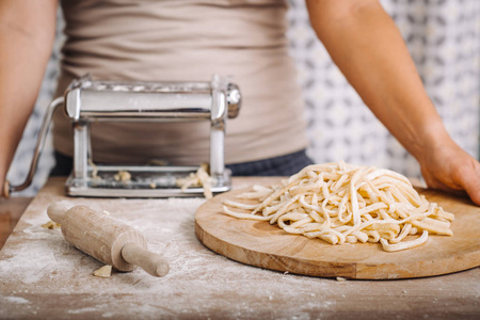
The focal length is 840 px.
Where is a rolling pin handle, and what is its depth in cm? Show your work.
Pixel: (145, 259)
Edges: (122, 248), (168, 271)
Size in the image = √((168 - 122)² + (271 - 248)²) = 51 px
Physical size ≈ 4.8 cm
Distance from the camera = focal length · physical size / size in the image = 840 · 4.8 / 51 = 79.1 cm
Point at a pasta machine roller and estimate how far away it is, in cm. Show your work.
Pixel: (140, 109)
Edges: (5, 184), (236, 115)
Size in the image = √((236 - 5)² + (184 - 115)²) = 241 px
Physical size ≈ 29.9 cm
Distance from the camera = focal length · physical size / size in the image = 840 · 29.9 / 241 = 104.2 cm
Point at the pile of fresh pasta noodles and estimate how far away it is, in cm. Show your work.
Pixel: (347, 206)
Edges: (223, 202), (453, 217)
Size in the image = √((453 - 223)² + (217 - 202)²) = 230 px
Physical size ≈ 25.5 cm
Distance from the camera = focal length · physical size / size in the image = 840 · 25.5 / 230 = 93.1 cm
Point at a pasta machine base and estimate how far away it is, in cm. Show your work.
Pixel: (140, 182)
Edges: (65, 185), (229, 180)
Size in the image = √((229 - 65)² + (185 - 180)²) = 164 px
Physical size ≈ 21.2 cm
Distance from the camera = focal length · physical size / size in the image = 840 · 21.2 / 164 = 108.6 cm
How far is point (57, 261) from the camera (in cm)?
85.3
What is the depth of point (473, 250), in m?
0.846
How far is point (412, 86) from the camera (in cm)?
107.8
